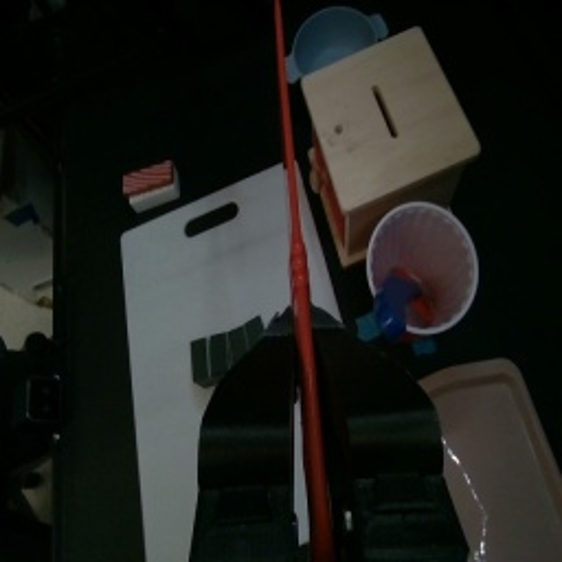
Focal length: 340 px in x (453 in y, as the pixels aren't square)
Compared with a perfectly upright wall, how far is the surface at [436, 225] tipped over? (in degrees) 8°
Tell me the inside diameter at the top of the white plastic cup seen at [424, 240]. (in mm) 90 mm
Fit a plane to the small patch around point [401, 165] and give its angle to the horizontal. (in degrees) 2°
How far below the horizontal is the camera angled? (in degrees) 65°
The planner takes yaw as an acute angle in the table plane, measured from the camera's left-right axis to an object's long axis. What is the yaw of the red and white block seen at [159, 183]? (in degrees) 9°
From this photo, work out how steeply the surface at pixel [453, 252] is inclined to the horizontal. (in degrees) 82°
